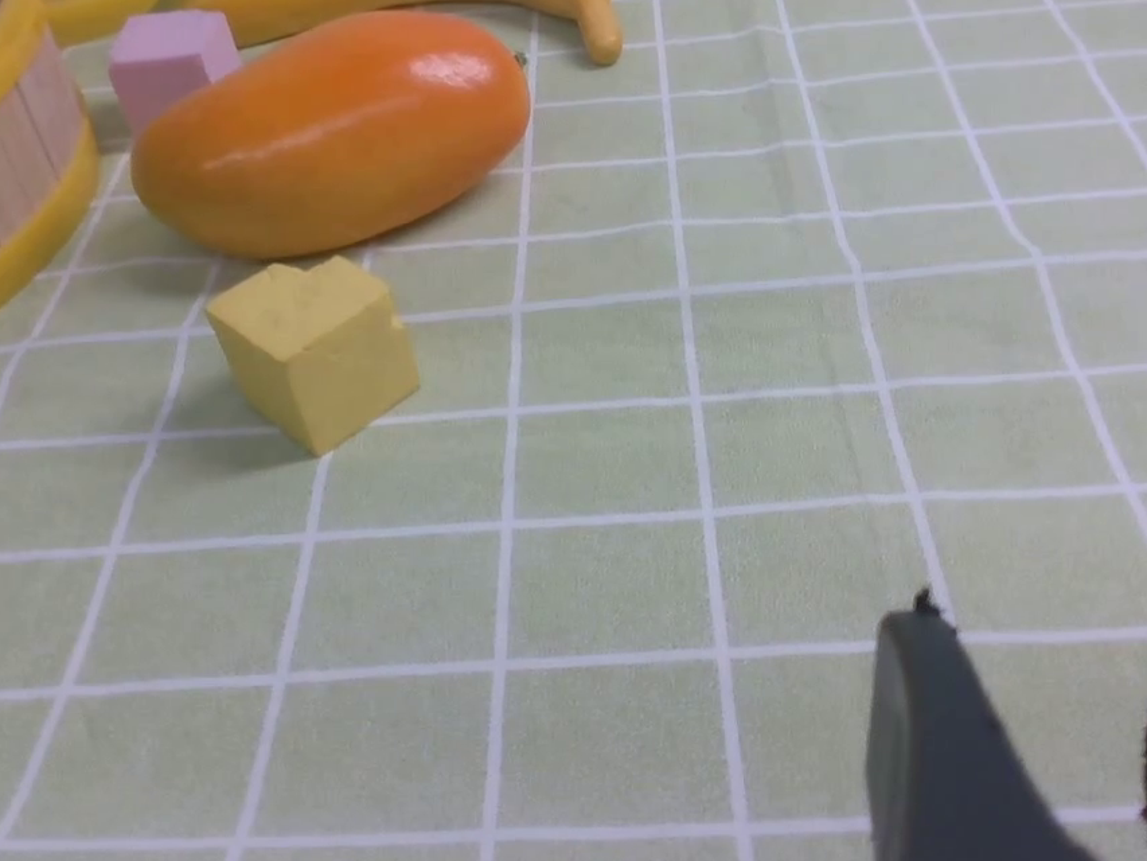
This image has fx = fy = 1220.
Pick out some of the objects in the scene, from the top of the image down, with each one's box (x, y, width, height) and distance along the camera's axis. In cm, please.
1. orange papaya: [130, 9, 401, 251]; 36.2 cm
2. pink cube: [108, 11, 133, 125]; 41.8 cm
3. yellow cube: [207, 257, 213, 199]; 30.7 cm

